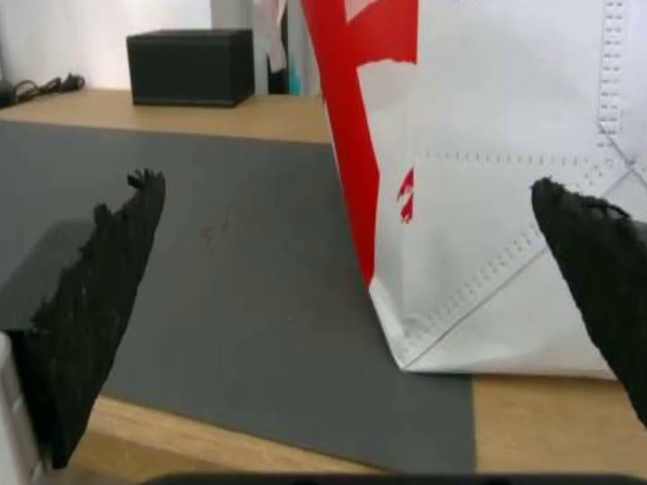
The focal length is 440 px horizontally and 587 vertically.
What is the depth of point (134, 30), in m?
0.933
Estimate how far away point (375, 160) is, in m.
0.249
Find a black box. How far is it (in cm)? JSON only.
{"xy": [179, 67], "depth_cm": 78.8}
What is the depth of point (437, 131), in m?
0.235
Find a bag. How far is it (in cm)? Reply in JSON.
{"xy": [521, 24], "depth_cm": 21.5}
